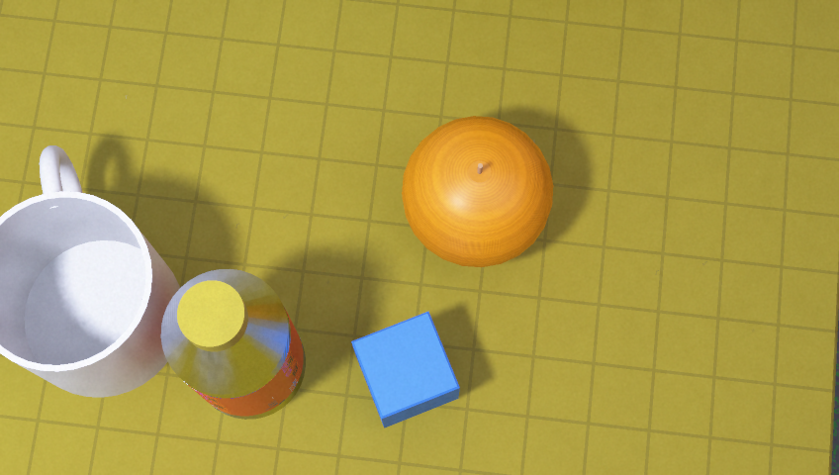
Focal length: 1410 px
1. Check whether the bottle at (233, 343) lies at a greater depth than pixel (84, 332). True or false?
False
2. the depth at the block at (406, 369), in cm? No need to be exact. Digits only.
71
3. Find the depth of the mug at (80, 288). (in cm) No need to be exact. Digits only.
77
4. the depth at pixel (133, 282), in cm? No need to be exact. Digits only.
77
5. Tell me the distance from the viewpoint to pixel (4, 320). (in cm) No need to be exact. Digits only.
72
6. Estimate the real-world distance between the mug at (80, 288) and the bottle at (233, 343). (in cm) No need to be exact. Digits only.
17
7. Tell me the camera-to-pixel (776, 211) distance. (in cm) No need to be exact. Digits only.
78
